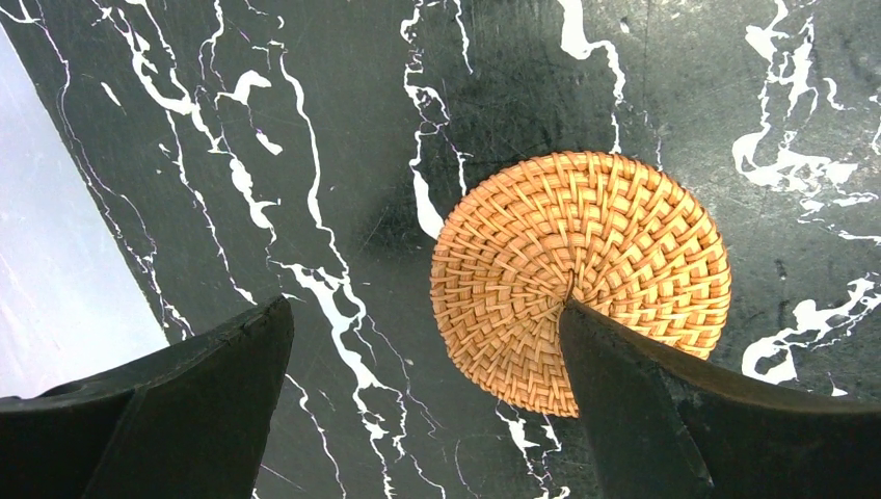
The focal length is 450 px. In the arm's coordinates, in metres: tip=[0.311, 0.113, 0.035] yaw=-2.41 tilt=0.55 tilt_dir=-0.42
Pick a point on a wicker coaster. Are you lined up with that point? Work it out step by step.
Wicker coaster: pixel (579, 228)
Where the gripper would land: (434, 290)
Offset right in the image ~ 0.047 m
Offset up in the image ~ 0.028 m
Image right, in the arm's axes = (cos(yaw), sin(yaw)) = (cos(-2.41), sin(-2.41)) = (-0.744, -0.668)
Image up, in the arm's axes = (-sin(yaw), cos(yaw)) = (0.668, -0.744)
Move = offset right * image right + offset up * image up = 0.047 * (-0.744, -0.668) + 0.028 * (0.668, -0.744) = (-0.016, -0.052) m
Target = tip + move = (0.311, 0.113) + (-0.016, -0.052) = (0.295, 0.061) m
Length of the move = sqrt((-0.016)**2 + (-0.052)**2) = 0.054 m
Lined up (within 0.02 m)? 0.054 >= 0.02, so no
